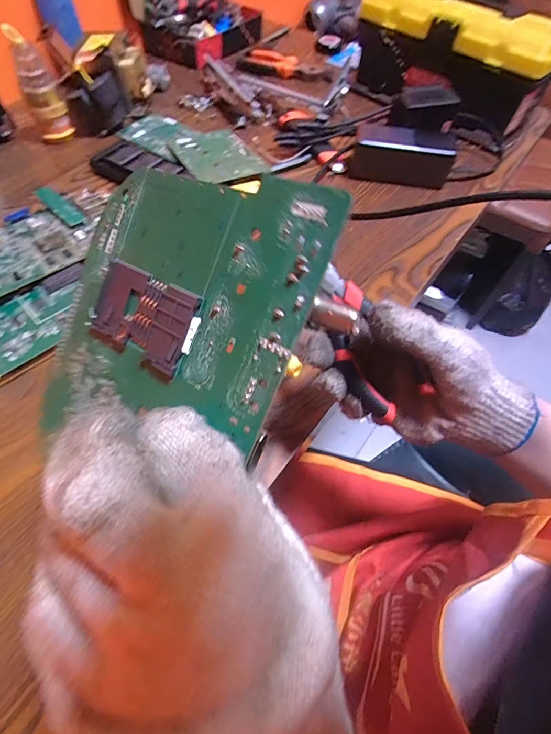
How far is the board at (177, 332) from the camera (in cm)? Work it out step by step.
Edges: (328, 186), (245, 458)
Physical span ≈ 11.1 cm
Span in pixels = √((328 − 245)² + (458 − 186)²) = 284 px
Focal length ≈ 380 px
Distance from the camera = focal length × physical span / span in pixels = 380 × 11.1 / 284 = 14.9 cm
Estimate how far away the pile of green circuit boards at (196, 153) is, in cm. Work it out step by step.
Edges: (120, 135), (270, 168)
Physical span ≈ 22.8 cm
Span in pixels = √((270 − 120)² + (168 − 135)²) = 154 px
Distance from the camera = focal length × physical span / span in pixels = 380 × 22.8 / 154 = 56.3 cm
